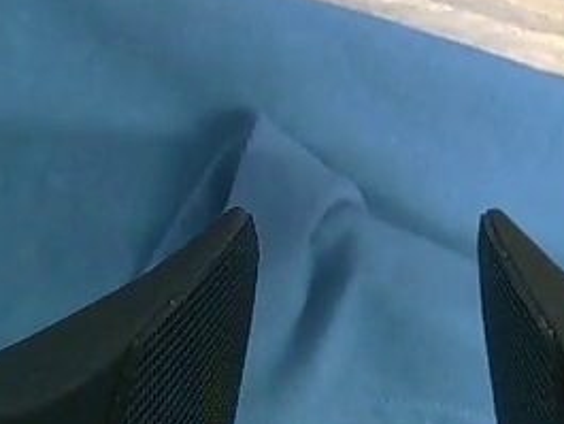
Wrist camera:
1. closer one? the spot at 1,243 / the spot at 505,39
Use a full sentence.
Of the spot at 1,243 and the spot at 505,39, the camera is closer to the spot at 1,243.
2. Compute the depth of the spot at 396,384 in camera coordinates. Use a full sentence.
The camera is separated from the spot at 396,384 by 219 millimeters.
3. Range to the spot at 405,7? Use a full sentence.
Relative to the camera, the spot at 405,7 sits at a depth of 205 millimeters.
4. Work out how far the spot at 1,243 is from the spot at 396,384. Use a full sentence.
The spot at 1,243 and the spot at 396,384 sit about 102 millimeters from each other.
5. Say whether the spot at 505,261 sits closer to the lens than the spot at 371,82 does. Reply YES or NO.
YES
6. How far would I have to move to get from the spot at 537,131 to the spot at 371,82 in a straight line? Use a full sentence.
Measured point to point, the spot at 537,131 and the spot at 371,82 are 53 millimeters apart.
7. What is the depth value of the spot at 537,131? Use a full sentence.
Seen from the camera, the spot at 537,131 lies at a depth of 223 millimeters.
